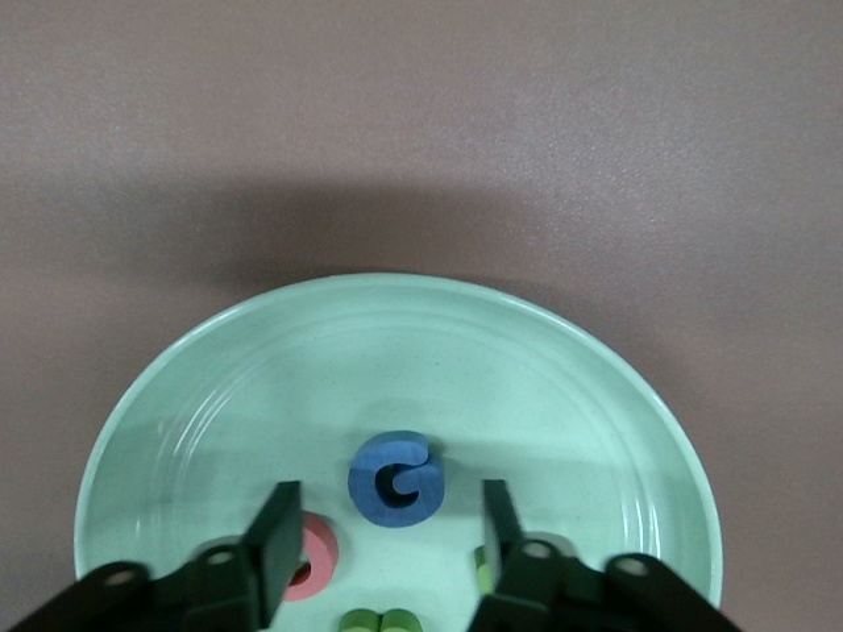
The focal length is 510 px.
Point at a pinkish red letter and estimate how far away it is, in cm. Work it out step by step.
Location: (316, 557)
Endpoints: (306, 598), (326, 519)
Size in the image = √((326 - 306)² + (598 - 519)²) = 81 px
Physical size ≈ 2.8 cm
Distance from the camera = focal length × physical size / size in the image = 510 × 2.8 / 81 = 17.6 cm
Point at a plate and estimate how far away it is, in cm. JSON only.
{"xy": [395, 357], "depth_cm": 16.1}
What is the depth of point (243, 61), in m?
0.149
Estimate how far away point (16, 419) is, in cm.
17.7
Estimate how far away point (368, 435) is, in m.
0.169
